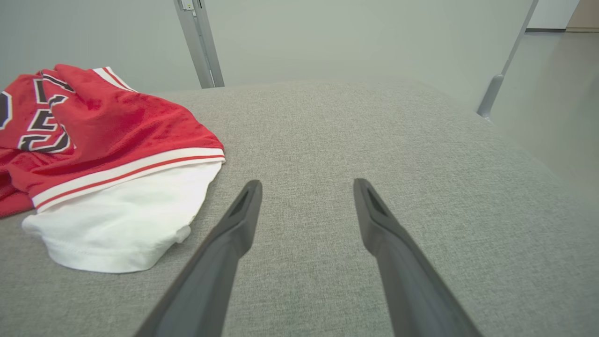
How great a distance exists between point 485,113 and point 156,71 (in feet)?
3.987

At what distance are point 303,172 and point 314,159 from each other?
0.023 meters

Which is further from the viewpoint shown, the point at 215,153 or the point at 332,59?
the point at 332,59

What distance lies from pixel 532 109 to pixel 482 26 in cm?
130.7

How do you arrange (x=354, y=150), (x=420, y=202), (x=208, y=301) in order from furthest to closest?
(x=354, y=150) > (x=420, y=202) > (x=208, y=301)

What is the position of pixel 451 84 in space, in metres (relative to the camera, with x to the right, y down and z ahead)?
(0.552, -0.303, 0.814)

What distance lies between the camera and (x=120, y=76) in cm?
63.3

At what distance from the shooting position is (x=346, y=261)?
17.0 centimetres

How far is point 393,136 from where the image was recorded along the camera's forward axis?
0.282m

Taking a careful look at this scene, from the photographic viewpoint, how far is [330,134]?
28.3 centimetres

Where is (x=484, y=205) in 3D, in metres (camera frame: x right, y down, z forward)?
(0.170, 0.035, 0.205)

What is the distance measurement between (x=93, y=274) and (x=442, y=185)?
0.999ft

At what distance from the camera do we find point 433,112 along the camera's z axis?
0.332m

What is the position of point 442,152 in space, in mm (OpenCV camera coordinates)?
(165, -17, 259)

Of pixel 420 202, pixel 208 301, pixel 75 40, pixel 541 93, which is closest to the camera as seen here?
pixel 208 301

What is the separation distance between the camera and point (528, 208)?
0.205 m

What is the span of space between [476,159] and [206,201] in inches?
11.37

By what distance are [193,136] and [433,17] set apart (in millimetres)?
767

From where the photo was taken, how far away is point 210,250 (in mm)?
72

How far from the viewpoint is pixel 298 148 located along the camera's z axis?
262 mm

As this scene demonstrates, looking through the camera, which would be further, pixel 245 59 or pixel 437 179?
pixel 245 59

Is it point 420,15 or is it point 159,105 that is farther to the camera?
point 420,15

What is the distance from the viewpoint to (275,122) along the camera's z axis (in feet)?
0.997
